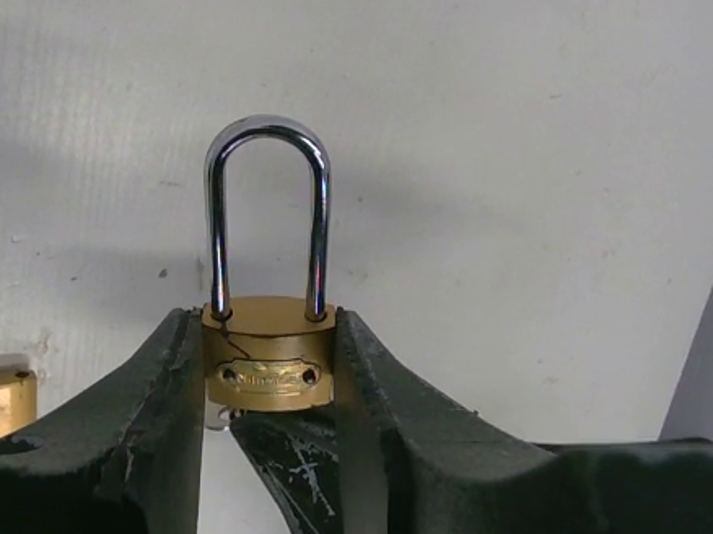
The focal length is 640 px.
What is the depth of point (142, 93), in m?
0.230
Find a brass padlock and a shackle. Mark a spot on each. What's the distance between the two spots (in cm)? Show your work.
Brass padlock: at (266, 344), depth ≈ 12.7 cm
Shackle: at (259, 127), depth ≈ 11.8 cm
Difference across the image ≈ 4.1 cm
Depth difference = 12.7 − 11.8 = 0.9 cm
Distance = √(difference across the image² + depth difference²) = √(4.1² + 0.9²) = 4.2 cm
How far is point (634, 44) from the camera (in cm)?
38.0
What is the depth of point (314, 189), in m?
0.125
